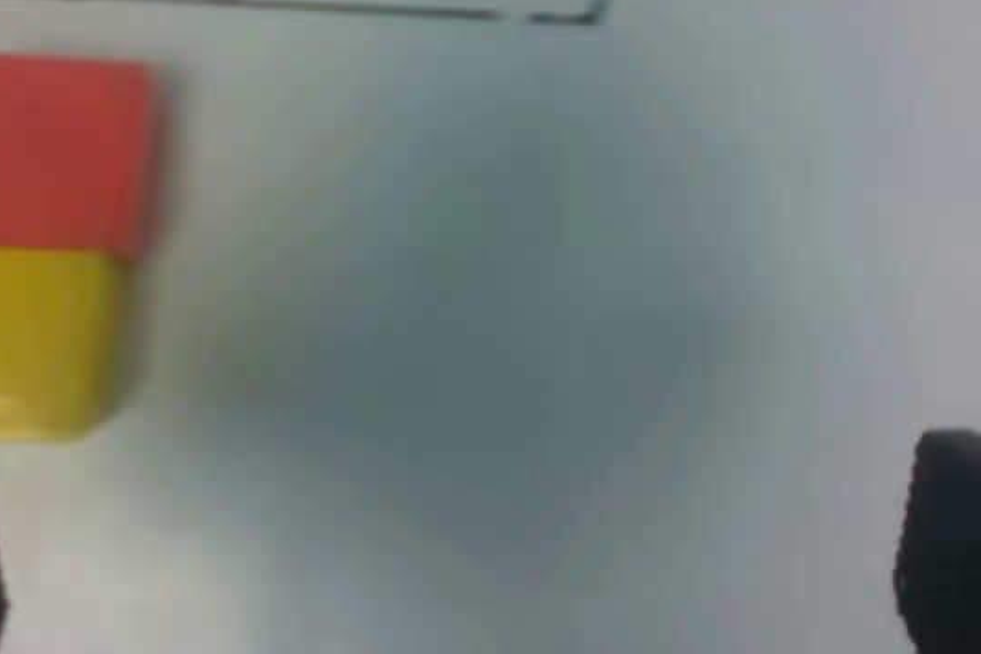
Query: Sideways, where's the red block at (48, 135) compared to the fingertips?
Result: Left 7.6 cm
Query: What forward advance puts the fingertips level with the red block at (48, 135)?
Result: Roughly 14.0 cm
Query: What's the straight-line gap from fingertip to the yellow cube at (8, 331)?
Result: Roughly 14.1 cm
